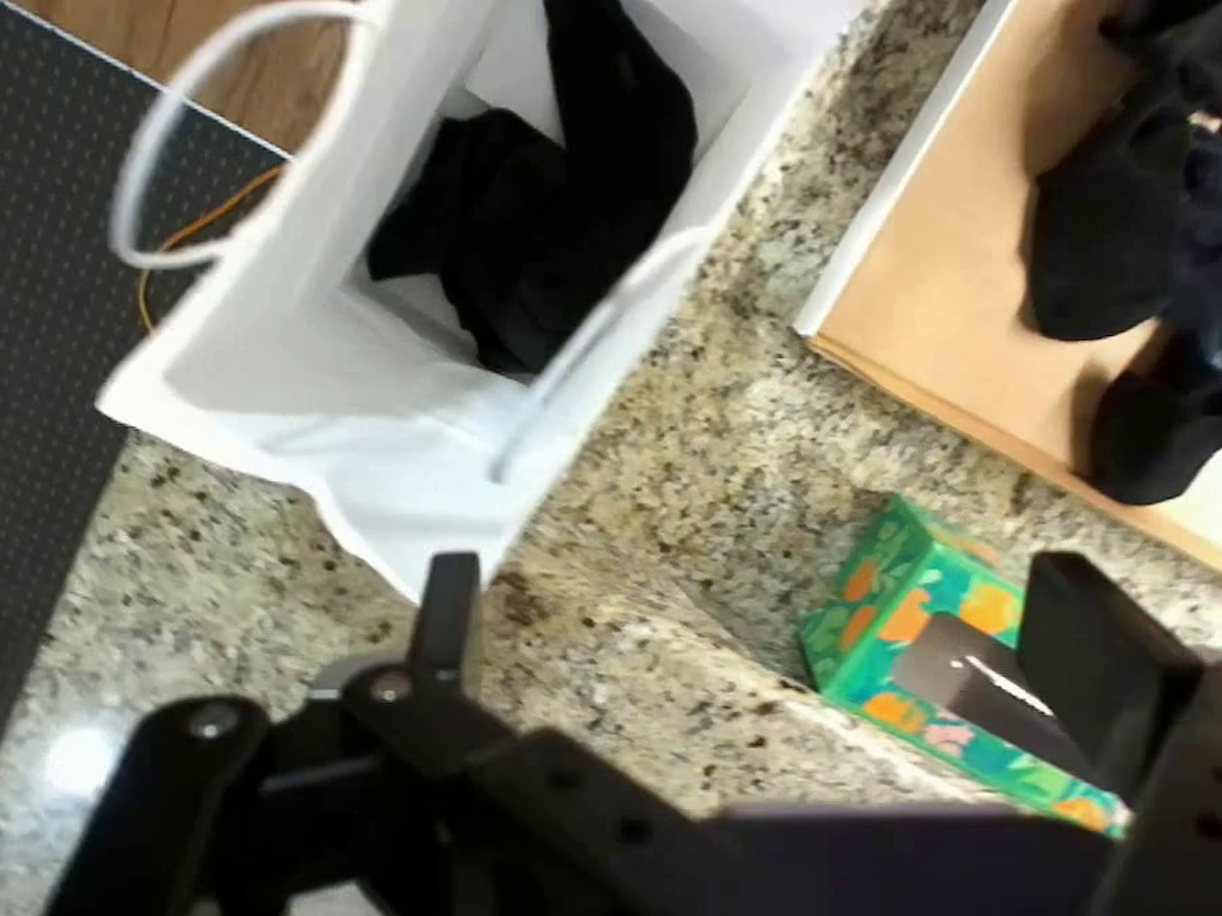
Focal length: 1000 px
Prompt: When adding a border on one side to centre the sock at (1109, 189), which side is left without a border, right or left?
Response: left

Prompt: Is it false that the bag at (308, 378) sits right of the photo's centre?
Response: yes

